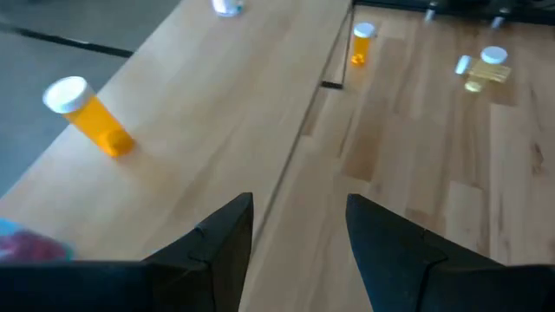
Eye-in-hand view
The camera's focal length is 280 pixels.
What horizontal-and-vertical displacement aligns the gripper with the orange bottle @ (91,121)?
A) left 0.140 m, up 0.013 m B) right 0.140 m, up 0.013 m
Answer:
A
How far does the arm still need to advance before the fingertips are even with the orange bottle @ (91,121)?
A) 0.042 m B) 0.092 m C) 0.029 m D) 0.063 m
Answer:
B
